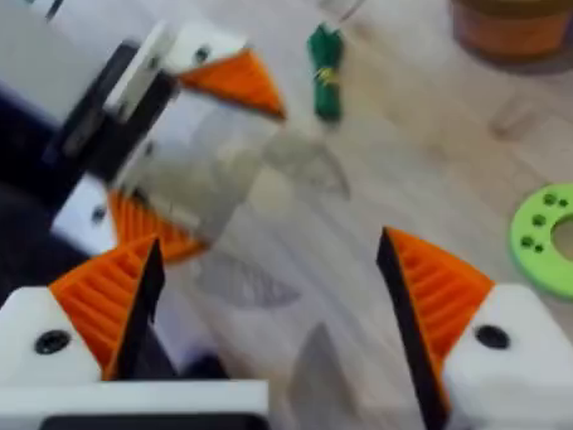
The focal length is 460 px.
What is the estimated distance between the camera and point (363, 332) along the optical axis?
0.398 m

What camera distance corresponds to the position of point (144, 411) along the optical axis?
0.109 m

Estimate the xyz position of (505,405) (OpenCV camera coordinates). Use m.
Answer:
(0.043, 0.037, 0.093)

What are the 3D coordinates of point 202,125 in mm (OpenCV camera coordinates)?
(-94, -100, 508)

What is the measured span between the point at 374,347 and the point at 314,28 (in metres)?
0.331

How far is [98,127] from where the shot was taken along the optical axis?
0.985ft

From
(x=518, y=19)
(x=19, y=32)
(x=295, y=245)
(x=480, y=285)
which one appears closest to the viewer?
(x=480, y=285)

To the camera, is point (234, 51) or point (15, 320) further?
point (234, 51)

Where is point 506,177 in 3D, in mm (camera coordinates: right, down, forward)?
(184, -32, 396)

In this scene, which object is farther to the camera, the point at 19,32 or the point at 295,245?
the point at 295,245

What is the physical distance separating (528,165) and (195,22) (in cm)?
39.8

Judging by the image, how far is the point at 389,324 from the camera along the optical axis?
1.290ft

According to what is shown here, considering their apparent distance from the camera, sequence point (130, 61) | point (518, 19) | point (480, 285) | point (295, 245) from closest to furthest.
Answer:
point (480, 285)
point (130, 61)
point (518, 19)
point (295, 245)

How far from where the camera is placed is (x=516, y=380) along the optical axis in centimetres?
9.8

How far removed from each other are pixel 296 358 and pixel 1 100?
0.302m

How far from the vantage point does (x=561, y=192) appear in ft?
1.186

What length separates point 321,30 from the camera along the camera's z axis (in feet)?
1.503

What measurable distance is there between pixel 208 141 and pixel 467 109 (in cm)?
26.1

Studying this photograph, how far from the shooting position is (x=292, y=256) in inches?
17.15

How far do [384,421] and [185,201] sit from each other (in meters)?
0.283

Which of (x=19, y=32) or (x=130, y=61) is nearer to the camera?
(x=19, y=32)

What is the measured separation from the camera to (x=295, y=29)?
0.501 meters

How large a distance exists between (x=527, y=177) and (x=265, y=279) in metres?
0.243
